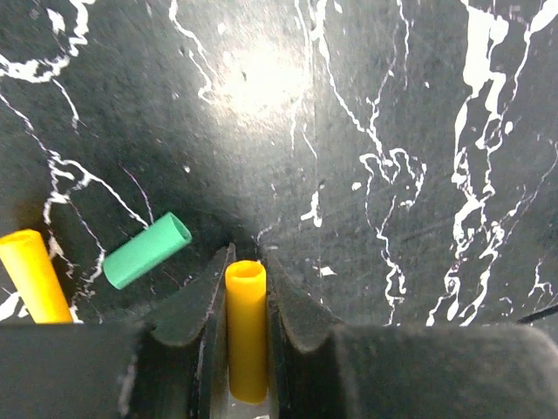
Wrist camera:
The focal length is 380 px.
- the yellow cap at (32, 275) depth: 11 cm.
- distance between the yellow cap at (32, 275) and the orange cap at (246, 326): 7 cm.
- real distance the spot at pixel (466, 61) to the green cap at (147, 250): 13 cm.
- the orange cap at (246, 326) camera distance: 10 cm.
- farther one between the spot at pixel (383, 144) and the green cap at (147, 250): The spot at pixel (383, 144).
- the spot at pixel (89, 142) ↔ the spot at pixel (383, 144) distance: 10 cm.
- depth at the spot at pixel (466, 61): 14 cm.
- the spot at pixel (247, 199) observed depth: 14 cm.
